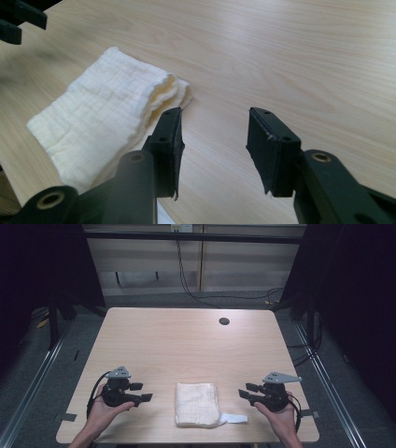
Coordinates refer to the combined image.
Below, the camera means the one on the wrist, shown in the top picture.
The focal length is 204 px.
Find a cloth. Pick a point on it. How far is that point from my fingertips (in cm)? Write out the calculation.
Where the fingertips would meet: at (213, 123), depth: about 11.2 cm
Cloth: at (106, 116), depth: about 20.5 cm
Forward = object depth - fingertip depth = 20.5 - 11.2 = 9.3 cm
Right of the fingertips: about -10.1 cm
Down from the fingertips: about -0.2 cm
Distance = sqrt(forward^2 + right^2 + down^2) = sqrt(9.3^2 + (-10.1)^2 + (-0.2)^2) = 13.7 cm
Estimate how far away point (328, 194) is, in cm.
5.2
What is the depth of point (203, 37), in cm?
28.4
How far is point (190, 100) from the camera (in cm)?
22.1
